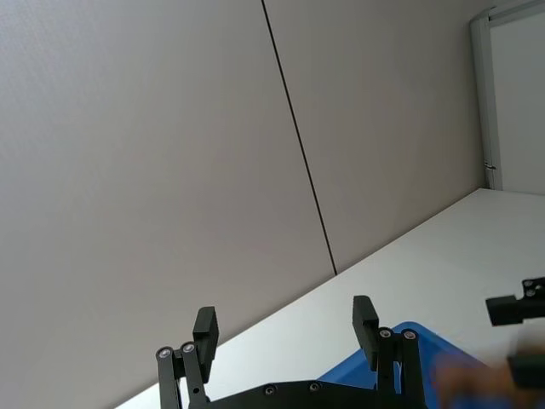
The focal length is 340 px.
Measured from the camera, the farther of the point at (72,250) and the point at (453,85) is the point at (453,85).
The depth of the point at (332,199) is 0.583 m.
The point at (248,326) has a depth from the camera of 0.534 m.
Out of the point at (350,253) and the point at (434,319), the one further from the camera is the point at (350,253).
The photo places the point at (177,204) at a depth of 0.458 m.
